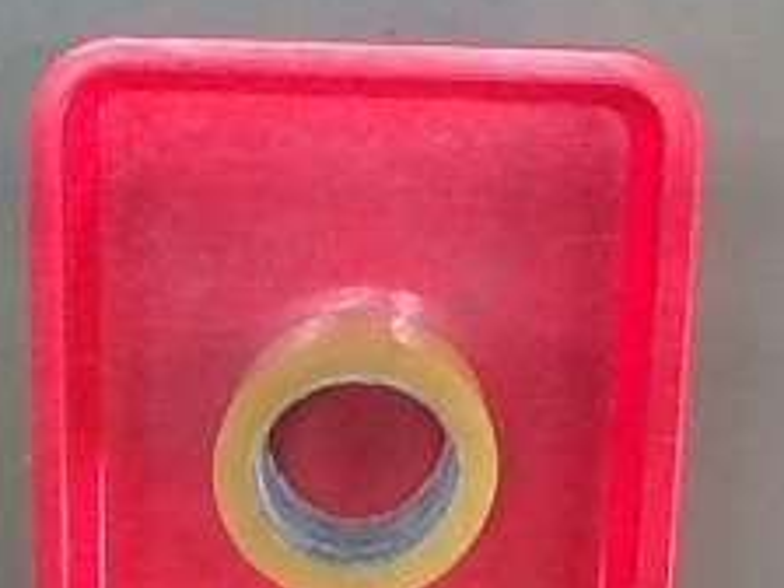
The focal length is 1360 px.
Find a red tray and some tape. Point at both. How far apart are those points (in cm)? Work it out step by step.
Red tray: pixel (488, 201), depth ≈ 56.8 cm
Tape: pixel (323, 554), depth ≈ 55.1 cm
Offset across the image ≈ 15.9 cm
Depth offset = 56.8 − 55.1 = 1.7 cm
Straight-line distance = √(offset across the image² + depth offset²) = √(15.9² + 1.7²) = 16.0 cm
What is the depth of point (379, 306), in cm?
57.5
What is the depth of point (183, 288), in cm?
57.4
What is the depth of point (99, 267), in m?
0.572
